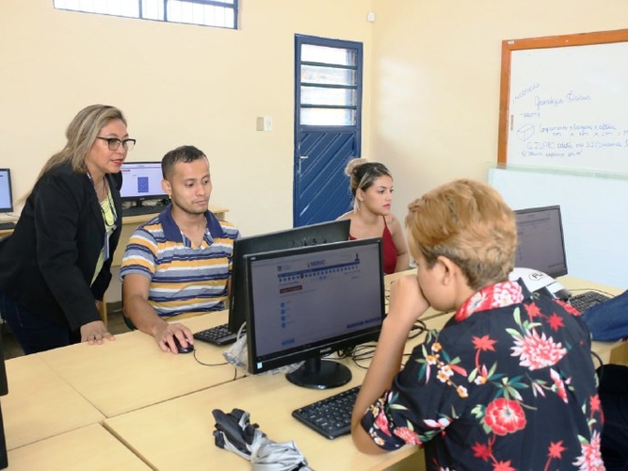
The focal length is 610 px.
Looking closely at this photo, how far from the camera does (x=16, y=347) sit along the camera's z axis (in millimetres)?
3824

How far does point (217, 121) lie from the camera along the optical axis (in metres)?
4.97

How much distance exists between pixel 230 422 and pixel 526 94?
13.1ft

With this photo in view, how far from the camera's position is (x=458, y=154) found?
519cm

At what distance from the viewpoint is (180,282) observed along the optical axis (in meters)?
2.28

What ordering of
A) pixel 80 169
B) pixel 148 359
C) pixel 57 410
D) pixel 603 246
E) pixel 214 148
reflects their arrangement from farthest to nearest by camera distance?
pixel 214 148
pixel 603 246
pixel 80 169
pixel 148 359
pixel 57 410

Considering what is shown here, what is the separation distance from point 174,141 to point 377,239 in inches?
130

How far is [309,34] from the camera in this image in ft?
17.7

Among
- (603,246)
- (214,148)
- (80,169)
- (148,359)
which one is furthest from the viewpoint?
(214,148)

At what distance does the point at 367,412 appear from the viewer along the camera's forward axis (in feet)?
4.32

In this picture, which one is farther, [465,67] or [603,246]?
[465,67]

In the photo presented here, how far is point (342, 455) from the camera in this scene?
1.35m

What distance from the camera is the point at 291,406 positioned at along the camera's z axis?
1.59 meters

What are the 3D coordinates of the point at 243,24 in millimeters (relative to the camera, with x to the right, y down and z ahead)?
(-576, -1724, 5007)

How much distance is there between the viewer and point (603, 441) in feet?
6.72

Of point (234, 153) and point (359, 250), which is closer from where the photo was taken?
point (359, 250)

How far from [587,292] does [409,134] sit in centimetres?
309

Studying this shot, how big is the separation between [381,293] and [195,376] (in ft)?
1.93

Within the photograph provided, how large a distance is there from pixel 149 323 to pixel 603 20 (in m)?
3.72

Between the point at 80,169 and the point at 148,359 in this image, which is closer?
the point at 148,359

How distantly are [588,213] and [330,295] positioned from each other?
3132mm

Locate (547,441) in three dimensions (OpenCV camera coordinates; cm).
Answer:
(44, 39, 114)

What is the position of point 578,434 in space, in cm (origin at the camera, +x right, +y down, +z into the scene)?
(51, 38, 118)
